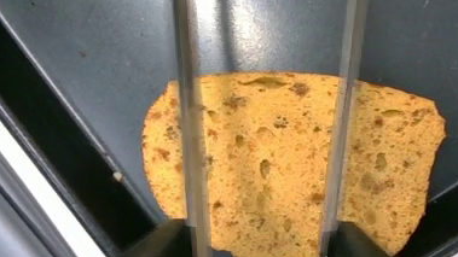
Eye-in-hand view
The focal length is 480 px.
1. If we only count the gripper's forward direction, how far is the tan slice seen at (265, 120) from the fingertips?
4.8 centimetres
